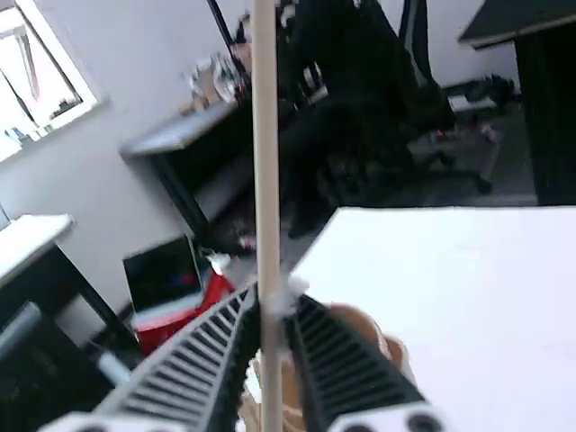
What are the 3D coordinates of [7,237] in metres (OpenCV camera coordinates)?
(-1.136, 0.082, 1.648)

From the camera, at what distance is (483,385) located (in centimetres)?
36.9

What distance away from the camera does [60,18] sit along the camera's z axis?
6.312 ft

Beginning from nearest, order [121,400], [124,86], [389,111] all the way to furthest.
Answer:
[121,400] < [389,111] < [124,86]

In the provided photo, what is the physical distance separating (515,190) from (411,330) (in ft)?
5.05

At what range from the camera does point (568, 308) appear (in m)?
0.39

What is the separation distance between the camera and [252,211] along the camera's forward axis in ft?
8.21

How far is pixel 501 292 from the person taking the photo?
0.44 metres

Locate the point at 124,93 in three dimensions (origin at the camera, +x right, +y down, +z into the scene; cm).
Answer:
(-85.6, -64.7, 213.2)

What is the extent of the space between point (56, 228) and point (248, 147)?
4.120ft

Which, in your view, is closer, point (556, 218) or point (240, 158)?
point (556, 218)

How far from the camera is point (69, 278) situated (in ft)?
5.37

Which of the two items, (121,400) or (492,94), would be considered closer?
(121,400)

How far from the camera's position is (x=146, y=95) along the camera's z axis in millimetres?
2213

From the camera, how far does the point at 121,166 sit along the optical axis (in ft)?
6.86

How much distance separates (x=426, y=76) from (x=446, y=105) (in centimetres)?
15.3

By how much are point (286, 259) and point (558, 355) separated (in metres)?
1.67

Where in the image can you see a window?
[40,73]
